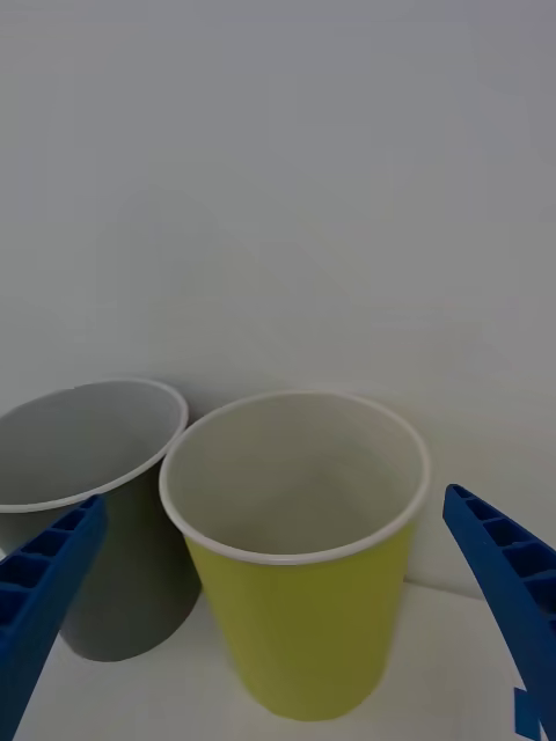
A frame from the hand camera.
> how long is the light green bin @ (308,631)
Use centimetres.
27.5 cm
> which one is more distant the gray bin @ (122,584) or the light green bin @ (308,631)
the gray bin
